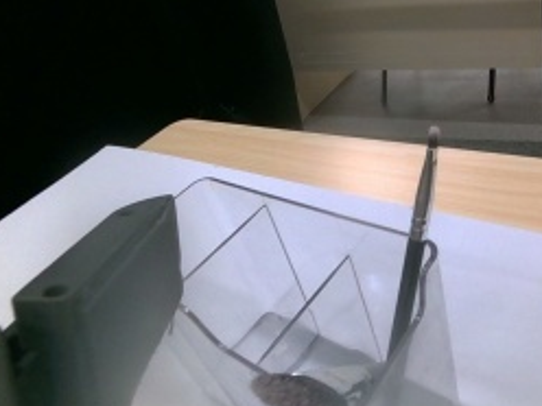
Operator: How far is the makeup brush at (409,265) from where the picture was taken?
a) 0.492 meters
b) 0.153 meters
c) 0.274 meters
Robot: b
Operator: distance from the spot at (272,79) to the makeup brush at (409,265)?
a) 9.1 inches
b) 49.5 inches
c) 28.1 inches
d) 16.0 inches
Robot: b
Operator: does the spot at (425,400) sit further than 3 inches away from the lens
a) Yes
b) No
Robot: a
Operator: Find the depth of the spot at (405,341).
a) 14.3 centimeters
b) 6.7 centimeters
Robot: a
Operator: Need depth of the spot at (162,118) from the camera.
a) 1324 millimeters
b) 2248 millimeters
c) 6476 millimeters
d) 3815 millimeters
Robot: a
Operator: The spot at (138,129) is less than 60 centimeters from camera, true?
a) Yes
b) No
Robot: b
